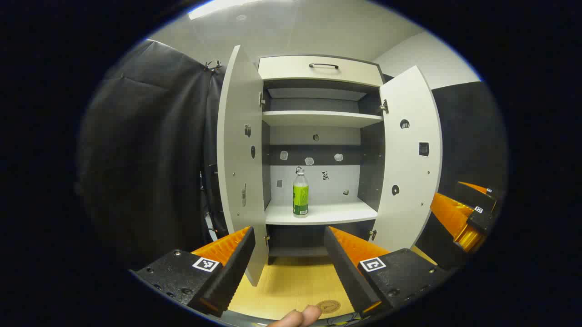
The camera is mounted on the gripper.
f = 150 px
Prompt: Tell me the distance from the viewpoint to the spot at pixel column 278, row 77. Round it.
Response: around 43 centimeters

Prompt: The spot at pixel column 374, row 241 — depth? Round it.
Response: around 45 centimeters

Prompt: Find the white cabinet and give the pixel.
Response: column 318, row 68

